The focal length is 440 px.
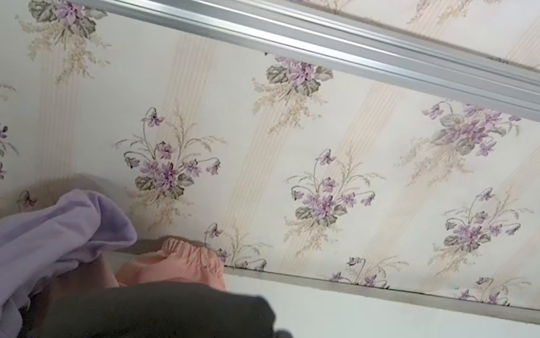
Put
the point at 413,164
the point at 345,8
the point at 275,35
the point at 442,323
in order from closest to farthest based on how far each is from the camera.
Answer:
1. the point at 275,35
2. the point at 345,8
3. the point at 413,164
4. the point at 442,323

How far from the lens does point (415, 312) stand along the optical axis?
69.9 cm

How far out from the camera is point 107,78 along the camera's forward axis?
45.4 cm

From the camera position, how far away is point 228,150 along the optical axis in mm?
530

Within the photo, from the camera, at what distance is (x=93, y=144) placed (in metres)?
0.51

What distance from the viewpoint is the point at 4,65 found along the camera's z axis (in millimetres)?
436

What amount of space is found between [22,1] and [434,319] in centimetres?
66.5

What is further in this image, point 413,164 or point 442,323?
point 442,323

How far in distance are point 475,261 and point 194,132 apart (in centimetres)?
48.2

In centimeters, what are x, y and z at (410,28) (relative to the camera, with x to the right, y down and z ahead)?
(13.8, -13.0, 42.4)

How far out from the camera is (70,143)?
50.7 cm

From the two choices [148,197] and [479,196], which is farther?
[479,196]

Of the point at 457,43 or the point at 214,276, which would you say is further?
the point at 214,276

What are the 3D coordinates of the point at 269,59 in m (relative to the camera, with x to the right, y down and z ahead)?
(-0.001, -0.108, 0.448)

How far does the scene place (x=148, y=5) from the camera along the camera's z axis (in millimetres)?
308

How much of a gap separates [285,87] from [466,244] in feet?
1.28

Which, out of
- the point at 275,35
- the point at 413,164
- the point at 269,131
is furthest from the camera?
the point at 413,164

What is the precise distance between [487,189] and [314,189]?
0.23 meters

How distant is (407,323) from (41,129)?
55.0 centimetres

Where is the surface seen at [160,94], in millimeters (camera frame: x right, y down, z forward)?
(-118, -77, 472)

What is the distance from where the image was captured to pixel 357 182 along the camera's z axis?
58.1 centimetres

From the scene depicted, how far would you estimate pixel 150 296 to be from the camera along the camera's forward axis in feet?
0.40

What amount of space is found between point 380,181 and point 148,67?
12.65 inches
